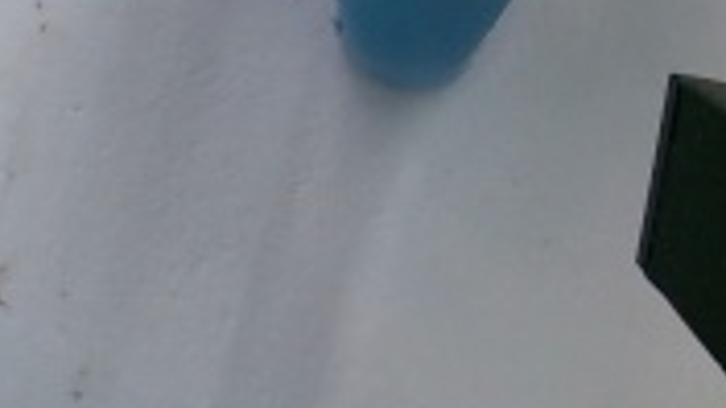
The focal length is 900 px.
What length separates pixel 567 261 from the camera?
0.288 m

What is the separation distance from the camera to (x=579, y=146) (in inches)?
11.40

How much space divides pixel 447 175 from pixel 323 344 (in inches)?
2.57

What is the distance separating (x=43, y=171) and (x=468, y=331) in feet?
0.475

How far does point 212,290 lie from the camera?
0.285 meters

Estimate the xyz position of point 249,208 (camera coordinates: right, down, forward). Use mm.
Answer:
(-37, 1, 286)

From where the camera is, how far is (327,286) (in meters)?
0.286

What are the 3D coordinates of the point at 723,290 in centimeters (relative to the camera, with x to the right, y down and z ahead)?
(3.8, 0.9, 10.3)

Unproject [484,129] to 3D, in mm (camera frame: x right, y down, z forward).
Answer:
(37, -24, 289)

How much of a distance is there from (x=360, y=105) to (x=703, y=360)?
0.126 m

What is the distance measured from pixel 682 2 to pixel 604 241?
79 millimetres

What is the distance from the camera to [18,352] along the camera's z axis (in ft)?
0.930

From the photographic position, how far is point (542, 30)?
11.43 inches

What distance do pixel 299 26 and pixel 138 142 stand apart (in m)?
0.065

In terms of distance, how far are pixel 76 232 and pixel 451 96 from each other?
5.06 inches

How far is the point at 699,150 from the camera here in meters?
0.107

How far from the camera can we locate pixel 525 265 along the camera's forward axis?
11.34 inches

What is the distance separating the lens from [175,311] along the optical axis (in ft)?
0.934
